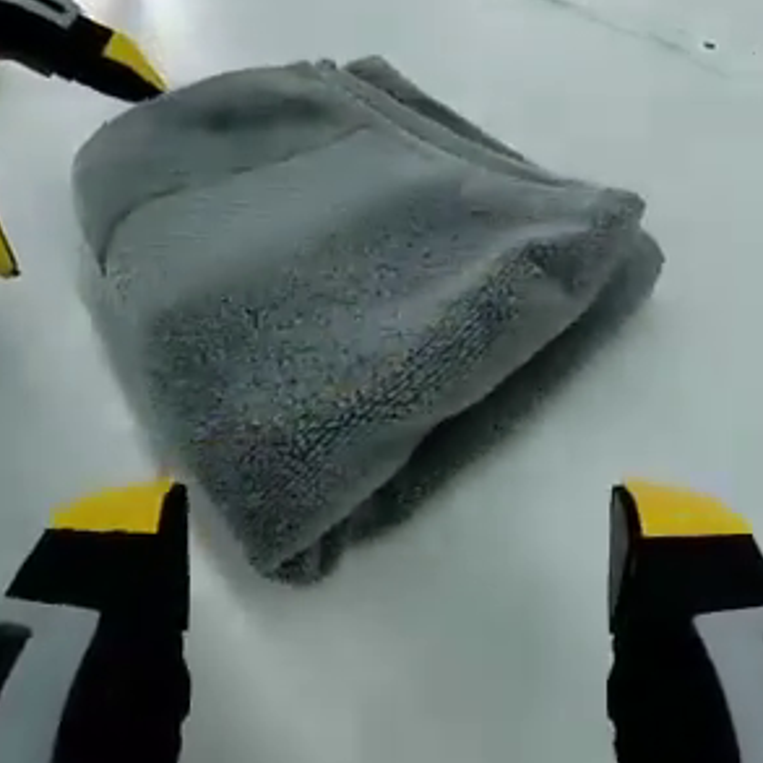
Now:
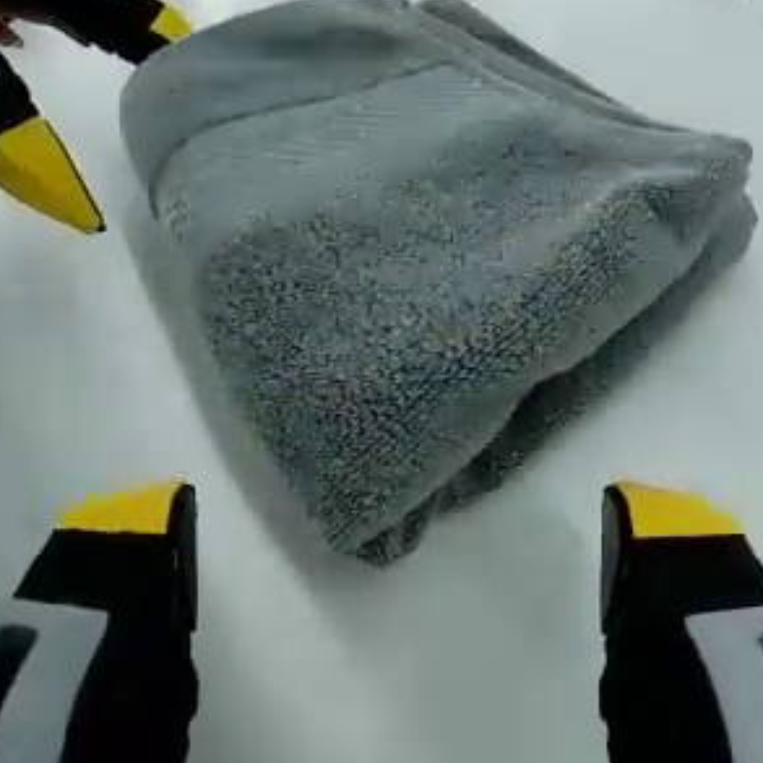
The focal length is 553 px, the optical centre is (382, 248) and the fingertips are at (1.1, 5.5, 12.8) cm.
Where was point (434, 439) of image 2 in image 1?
[332, 476]
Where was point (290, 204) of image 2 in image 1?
[218, 270]
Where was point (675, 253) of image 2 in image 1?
[565, 303]
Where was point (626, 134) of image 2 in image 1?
[526, 192]
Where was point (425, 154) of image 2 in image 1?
[338, 220]
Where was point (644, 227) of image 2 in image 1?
[529, 283]
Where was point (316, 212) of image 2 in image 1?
[239, 278]
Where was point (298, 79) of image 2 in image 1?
[229, 151]
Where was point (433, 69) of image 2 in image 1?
[353, 133]
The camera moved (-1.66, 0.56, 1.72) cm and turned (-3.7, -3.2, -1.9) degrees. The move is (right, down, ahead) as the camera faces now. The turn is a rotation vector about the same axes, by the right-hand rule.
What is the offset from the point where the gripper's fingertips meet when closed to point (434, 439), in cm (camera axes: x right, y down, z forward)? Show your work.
Same point in image 1: (332, 476)
Lens distortion: too large to triangulate
Depth by eye ≈ 11.3 cm
Right of the camera ≈ 1.1 cm
Down from the camera ≈ 4.1 cm
From the fingertips = (right, down, depth) − fingertips = (1.1, 4.1, 11.3) − (1.1, 5.5, 12.8) = (0.0, -1.4, -1.5) cm
Would closing now pinch that exact spot? maybe
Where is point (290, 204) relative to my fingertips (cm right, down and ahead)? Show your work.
Same point in image 1: (218, 270)
Lens distortion: too large to triangulate
Depth by eye ≈ 15.3 cm
Right of the camera = (x − centre x) × depth ÷ focal length = (290 − 382) × 15.3 ÷ 553 = -2.5 cm
Down from the camera = (y − centre y) × depth ÷ focal length = (204 − 248) × 15.3 ÷ 553 = -1.2 cm
From the fingertips = (right, down, depth) − fingertips = (-2.5, -1.2, 15.3) − (1.1, 5.5, 12.8) = (-3.6, -6.7, 2.5) cm
Would closing now pinch that exact spot? no
